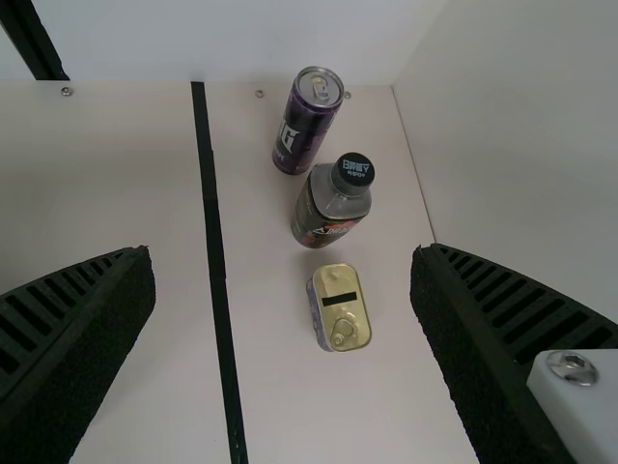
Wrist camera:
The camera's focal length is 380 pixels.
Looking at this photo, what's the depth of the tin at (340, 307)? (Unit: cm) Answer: 43.9 cm
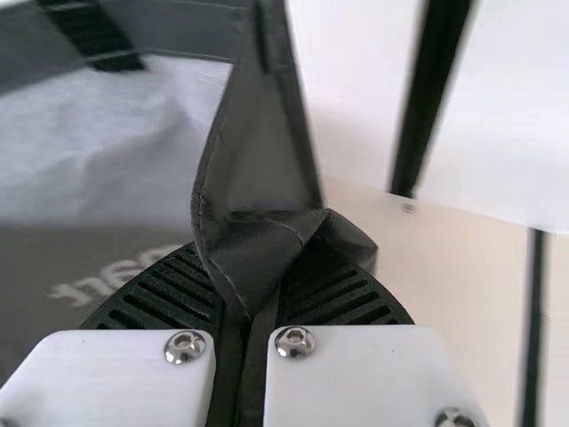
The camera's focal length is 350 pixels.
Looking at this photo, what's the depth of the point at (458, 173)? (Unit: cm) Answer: 44.0 cm
